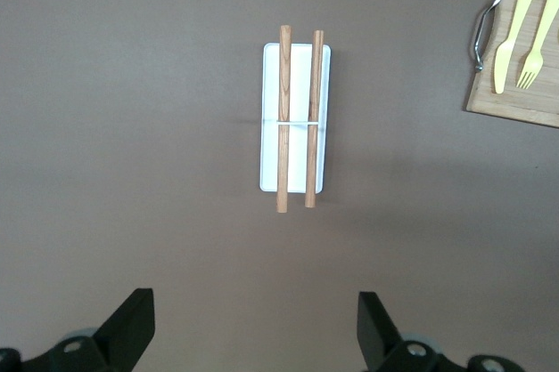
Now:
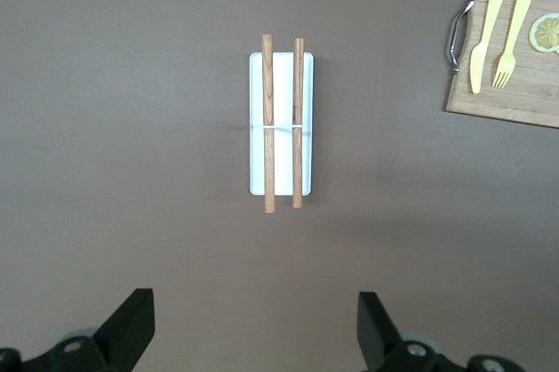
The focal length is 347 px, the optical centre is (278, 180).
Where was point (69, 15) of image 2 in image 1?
out of view
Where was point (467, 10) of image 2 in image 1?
[495, 4]
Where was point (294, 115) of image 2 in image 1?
[310, 111]
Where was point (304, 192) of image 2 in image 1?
[316, 191]
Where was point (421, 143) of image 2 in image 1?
[438, 143]
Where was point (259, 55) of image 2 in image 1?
[275, 46]
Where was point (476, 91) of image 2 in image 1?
[499, 91]
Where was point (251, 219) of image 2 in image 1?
[260, 216]
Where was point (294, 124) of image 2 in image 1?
[310, 120]
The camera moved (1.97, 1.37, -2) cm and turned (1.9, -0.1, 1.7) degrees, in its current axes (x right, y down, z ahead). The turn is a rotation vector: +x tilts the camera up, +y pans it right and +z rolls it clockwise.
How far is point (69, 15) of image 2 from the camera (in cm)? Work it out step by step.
Match in image 1: out of view, so can't triangulate
Depth by eye ~ 57.4 cm
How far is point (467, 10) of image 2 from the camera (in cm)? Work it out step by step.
Match in image 1: (495, 4)
Lens distortion: small
Without the rotation = (495, 4) rotated by (-1.9, 0.1, -1.7) degrees = (487, 12)
Shift in x = 487 - 467 = 20 px
Pixels from centre = 487 - 278 = 209 px
Depth = (focal length * move right - pixels from centre * move ahead) / shift = (347 * 1.97 - 209 * (-2)) / 20 = (683.59 - (-418)) / 20 = 1101.59 / 20 = 55.1 cm
